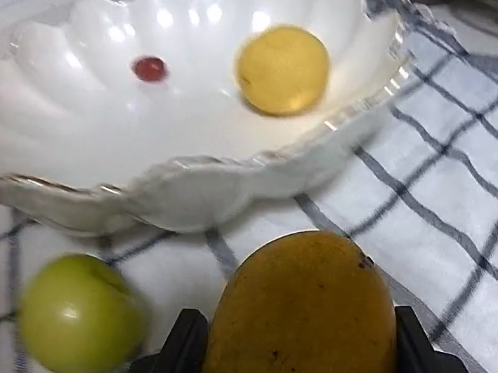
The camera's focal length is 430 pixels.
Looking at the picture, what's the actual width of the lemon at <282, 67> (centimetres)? Roughly 5.7 cm.
